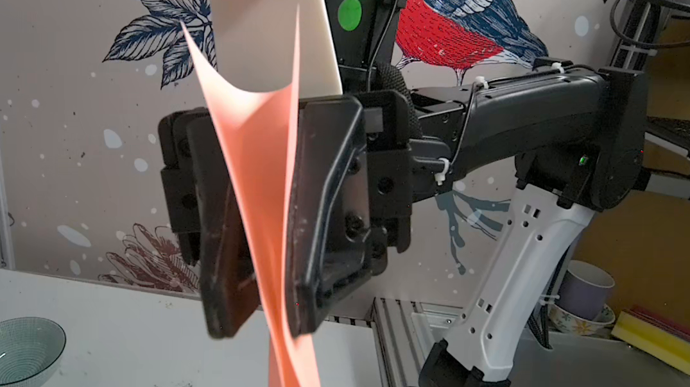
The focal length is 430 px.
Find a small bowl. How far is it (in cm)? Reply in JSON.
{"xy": [563, 319], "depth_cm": 80.5}
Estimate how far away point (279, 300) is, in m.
0.100
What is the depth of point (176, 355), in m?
0.638
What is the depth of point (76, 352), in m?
0.620
